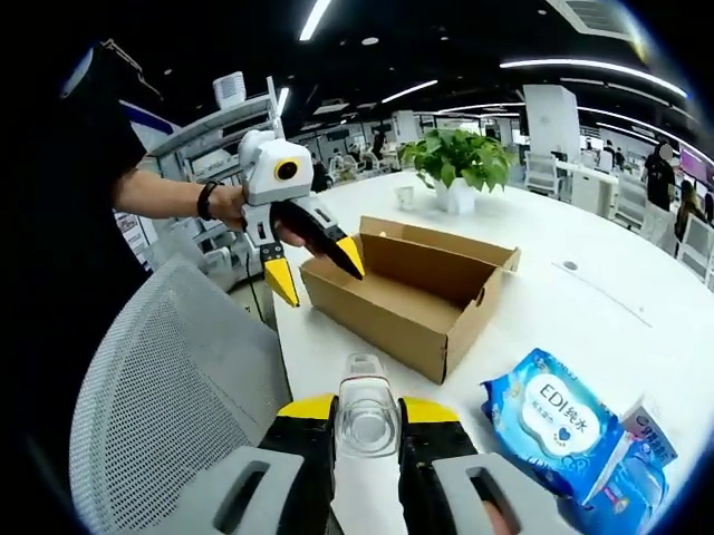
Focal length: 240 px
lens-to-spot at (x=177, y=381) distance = 172 millimeters
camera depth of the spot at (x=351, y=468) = 191 millimeters
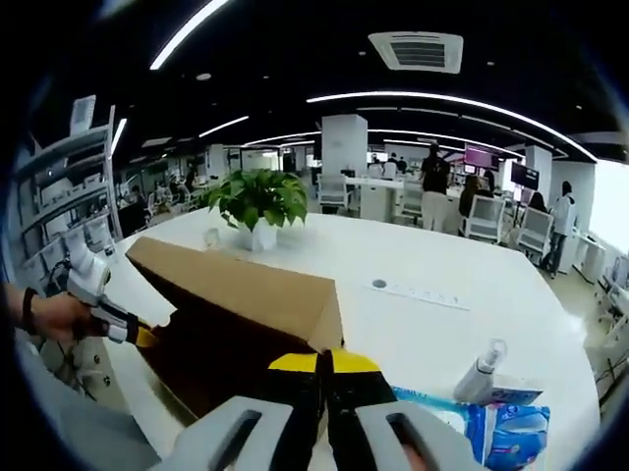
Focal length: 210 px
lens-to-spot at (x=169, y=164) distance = 4265 millimeters
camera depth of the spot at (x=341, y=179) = 3218 millimeters
